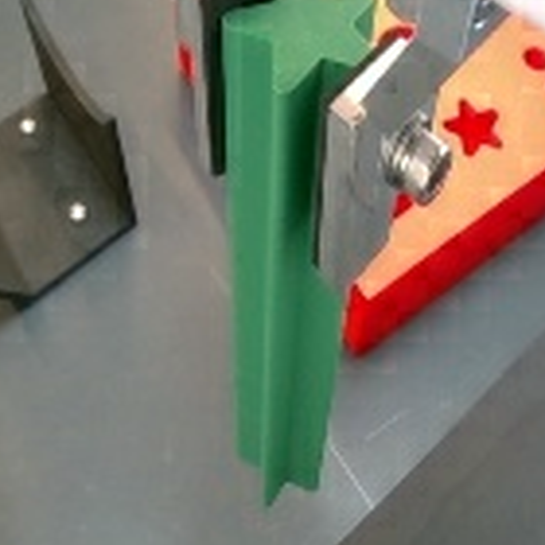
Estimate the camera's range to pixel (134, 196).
0.422 metres
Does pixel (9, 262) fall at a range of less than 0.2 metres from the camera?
no
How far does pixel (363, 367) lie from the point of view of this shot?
0.364 metres
